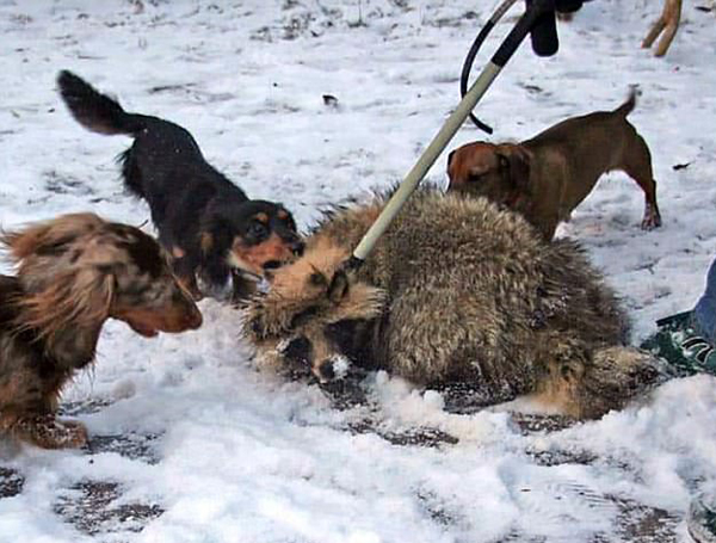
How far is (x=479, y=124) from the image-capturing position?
3861 millimetres

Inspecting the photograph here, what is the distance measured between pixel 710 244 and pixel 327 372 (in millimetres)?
2303

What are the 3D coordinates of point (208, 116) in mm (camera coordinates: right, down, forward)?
(-889, -921, 7145)

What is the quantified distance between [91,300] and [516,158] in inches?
101

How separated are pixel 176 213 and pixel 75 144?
1837mm

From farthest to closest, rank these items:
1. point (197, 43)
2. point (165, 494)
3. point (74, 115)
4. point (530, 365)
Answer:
1. point (197, 43)
2. point (74, 115)
3. point (530, 365)
4. point (165, 494)

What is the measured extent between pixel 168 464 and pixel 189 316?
1.66 ft

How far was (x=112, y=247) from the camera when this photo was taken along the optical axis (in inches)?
135

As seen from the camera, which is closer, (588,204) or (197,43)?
(588,204)

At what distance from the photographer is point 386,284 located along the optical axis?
12.8 ft

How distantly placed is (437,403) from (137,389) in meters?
0.96

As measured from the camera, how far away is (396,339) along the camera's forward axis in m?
3.85

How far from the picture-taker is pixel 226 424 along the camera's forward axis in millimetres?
3584

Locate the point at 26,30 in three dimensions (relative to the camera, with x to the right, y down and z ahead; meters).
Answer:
(-2.58, -1.88, 9.38)

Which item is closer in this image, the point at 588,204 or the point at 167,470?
the point at 167,470

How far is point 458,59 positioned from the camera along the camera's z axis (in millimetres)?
8469

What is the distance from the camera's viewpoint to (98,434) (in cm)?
360

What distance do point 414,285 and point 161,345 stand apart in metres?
0.91

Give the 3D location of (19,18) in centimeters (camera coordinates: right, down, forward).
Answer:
(-274, -205, 975)

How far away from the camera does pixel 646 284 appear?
4.84 m

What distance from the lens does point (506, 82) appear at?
25.6 feet

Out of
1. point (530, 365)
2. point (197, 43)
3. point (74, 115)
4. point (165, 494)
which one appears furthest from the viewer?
point (197, 43)

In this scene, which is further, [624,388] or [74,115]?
[74,115]
